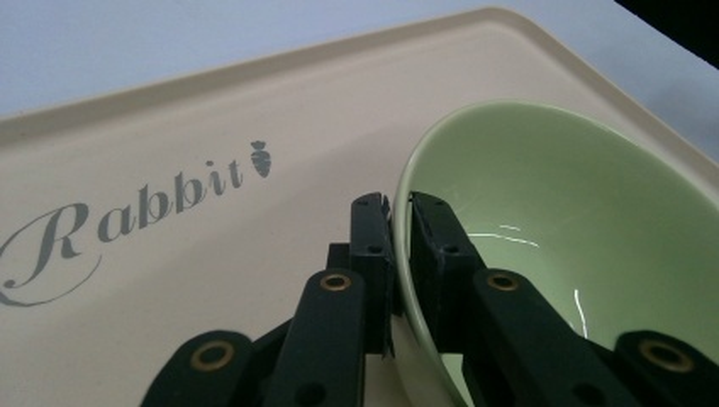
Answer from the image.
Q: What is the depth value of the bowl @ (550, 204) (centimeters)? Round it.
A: It's roughly 14 centimeters from the lens.
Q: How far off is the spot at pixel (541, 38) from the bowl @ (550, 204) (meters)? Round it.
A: It's about 0.21 meters.
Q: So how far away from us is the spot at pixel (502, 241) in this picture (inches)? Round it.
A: I'd say 6 inches.
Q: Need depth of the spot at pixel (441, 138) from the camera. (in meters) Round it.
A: It's about 0.10 meters away.
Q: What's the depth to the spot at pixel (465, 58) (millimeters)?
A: Roughly 254 millimeters.
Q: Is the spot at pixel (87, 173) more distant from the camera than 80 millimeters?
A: yes
